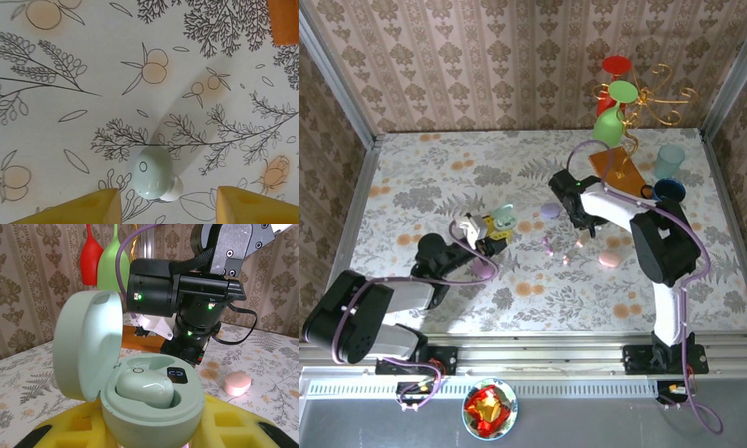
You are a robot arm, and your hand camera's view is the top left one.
Query: How far must the jaws travel forward to reach the level of the pale bud seen at (x=153, y=179), in centimetres?
Result: 1.9
Query: how far sideways is the pale bud seen at (x=153, y=179) from the tool tip
Answer in centimetres. Count right as positive.
Result: -0.6
